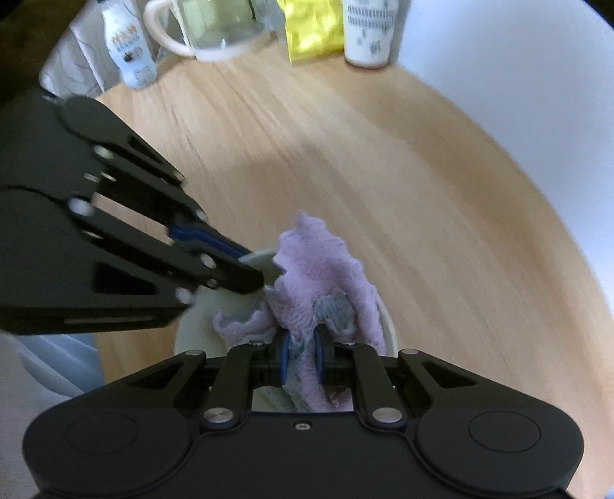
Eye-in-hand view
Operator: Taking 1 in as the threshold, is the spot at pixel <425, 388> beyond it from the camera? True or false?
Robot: True.
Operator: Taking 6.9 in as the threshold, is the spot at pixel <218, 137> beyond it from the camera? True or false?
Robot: True.
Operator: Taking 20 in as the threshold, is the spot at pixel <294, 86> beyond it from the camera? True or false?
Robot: False.
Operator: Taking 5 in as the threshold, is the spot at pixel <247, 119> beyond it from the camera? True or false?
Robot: True.
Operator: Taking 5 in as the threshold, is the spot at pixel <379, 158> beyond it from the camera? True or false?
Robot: True.
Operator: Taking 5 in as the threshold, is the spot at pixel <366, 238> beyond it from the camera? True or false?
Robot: True.
